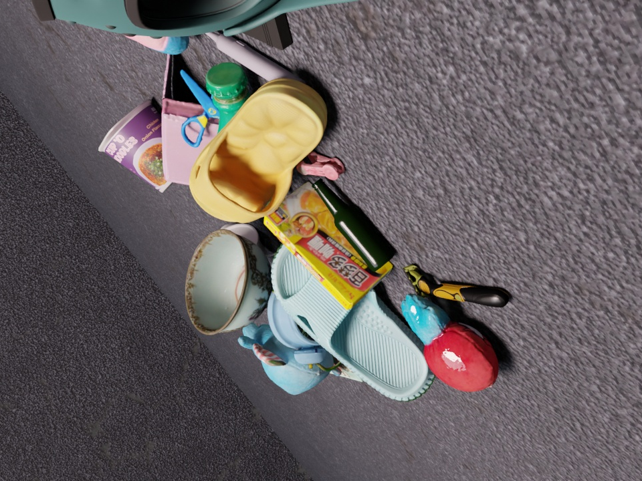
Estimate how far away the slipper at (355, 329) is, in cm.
80.9
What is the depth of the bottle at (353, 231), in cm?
70.6
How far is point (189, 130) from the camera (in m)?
0.851
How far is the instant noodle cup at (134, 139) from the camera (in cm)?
103.6
